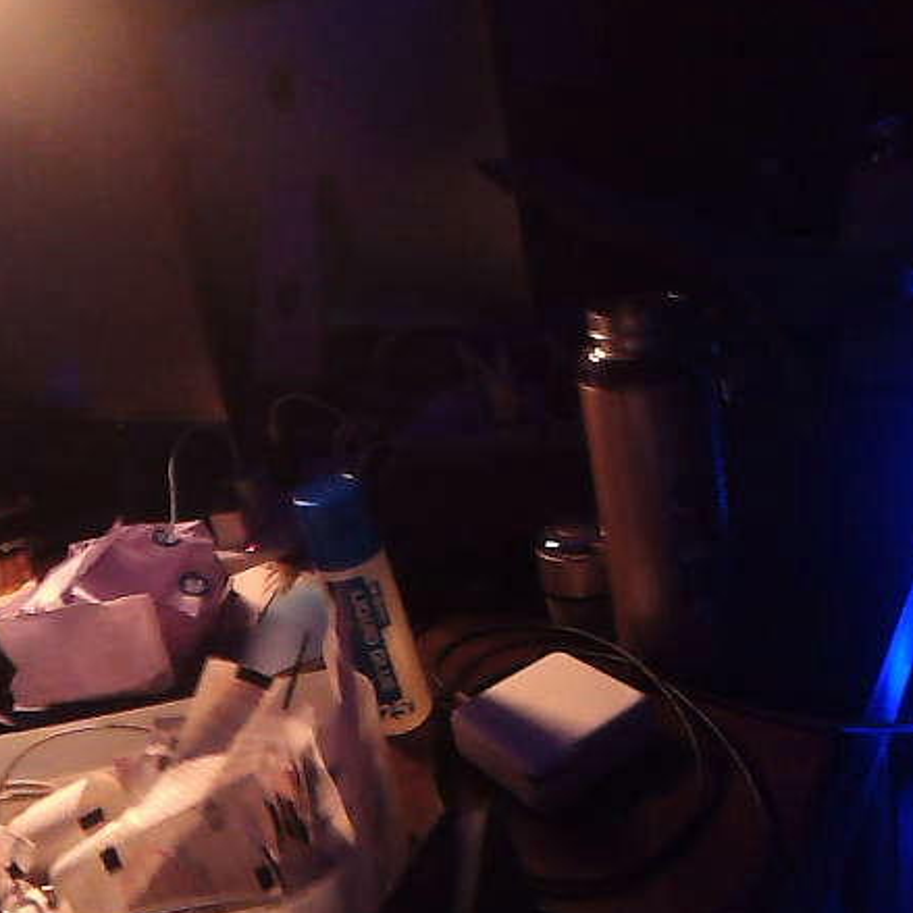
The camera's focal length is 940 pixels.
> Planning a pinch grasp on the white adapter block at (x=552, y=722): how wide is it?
9.3cm.
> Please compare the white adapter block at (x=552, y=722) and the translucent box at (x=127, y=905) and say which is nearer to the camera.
The translucent box.
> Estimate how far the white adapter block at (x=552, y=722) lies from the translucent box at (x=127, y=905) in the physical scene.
20.5cm.
